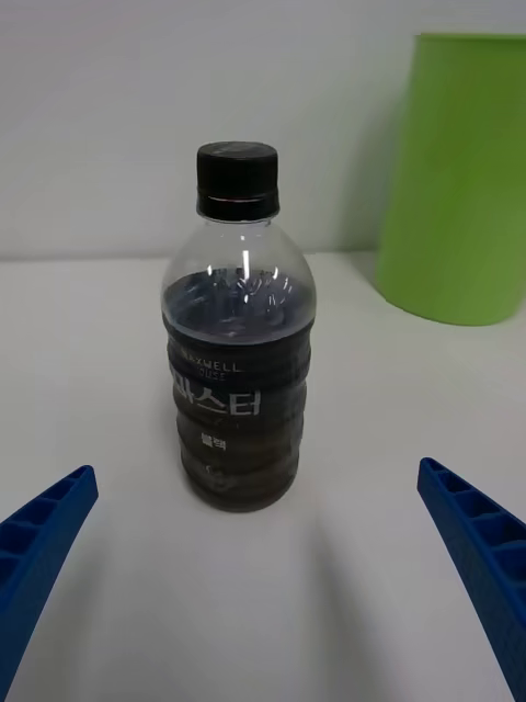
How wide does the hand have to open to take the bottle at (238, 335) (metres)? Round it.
That'd be about 0.06 metres.
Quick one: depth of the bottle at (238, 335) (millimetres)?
It's roughly 167 millimetres from the lens.
